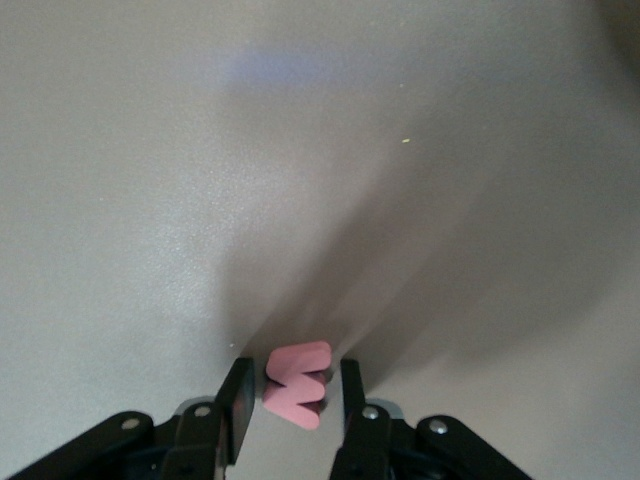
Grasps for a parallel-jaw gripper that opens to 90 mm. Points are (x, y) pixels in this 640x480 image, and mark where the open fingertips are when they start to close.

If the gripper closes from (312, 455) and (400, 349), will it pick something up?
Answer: No

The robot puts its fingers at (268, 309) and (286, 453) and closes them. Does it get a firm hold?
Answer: Yes

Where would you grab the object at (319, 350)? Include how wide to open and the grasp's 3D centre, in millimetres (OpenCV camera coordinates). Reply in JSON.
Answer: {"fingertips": [[240, 368], [352, 389]], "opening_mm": 46, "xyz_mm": [-11, 55, 156]}

